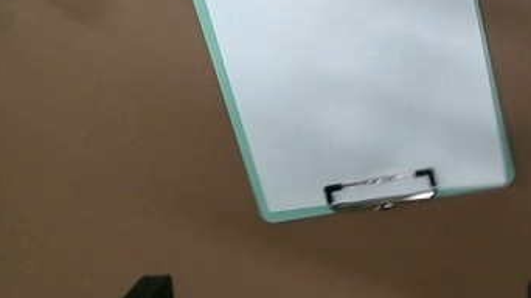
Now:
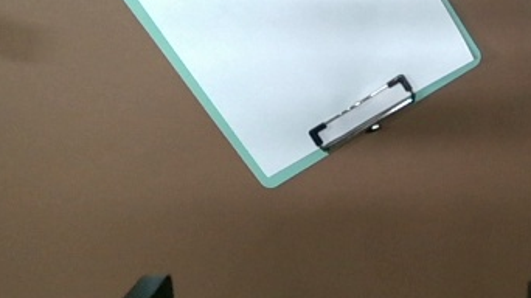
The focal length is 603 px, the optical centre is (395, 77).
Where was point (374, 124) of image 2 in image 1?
[388, 203]
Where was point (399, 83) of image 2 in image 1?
[427, 175]
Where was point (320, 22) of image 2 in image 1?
[373, 92]
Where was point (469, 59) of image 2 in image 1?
[501, 179]
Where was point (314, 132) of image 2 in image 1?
[329, 189]
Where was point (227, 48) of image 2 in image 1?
[275, 83]
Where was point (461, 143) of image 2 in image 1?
[464, 249]
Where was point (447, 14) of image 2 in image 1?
[497, 130]
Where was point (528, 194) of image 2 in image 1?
out of view
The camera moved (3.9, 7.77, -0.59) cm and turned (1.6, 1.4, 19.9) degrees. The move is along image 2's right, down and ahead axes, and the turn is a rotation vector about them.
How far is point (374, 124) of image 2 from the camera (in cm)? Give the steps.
Match in image 1: (388, 203)
Lens distortion: small
Corrected for the turn = (388, 203) rotated by (-1.6, -1.4, -19.9) degrees = (420, 218)
Shift in y = 218 - 124 = 94 px
Pixels from centre = 218 - 77 = 141 px
Depth = (focal length · move down - pixels from centre · move ahead) / shift = (603 · 7.77 - 141 · (-0.59)) / 94 = (4685.31 - (-83.19)) / 94 = 4768.5 / 94 = 50.7 cm
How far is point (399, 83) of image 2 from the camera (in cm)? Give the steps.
Match in image 1: (427, 175)
Lens distortion: small
Corrected for the turn = (427, 175) rotated by (-1.6, -1.4, -19.9) degrees = (447, 178)
Shift in y = 178 - 83 = 95 px
Pixels from centre = 178 - 77 = 101 px
Depth = (focal length · move down - pixels from centre · move ahead) / shift = (603 · 7.77 - 101 · (-0.59)) / 95 = (4685.31 - (-59.59)) / 95 = 4744.9 / 95 = 49.9 cm
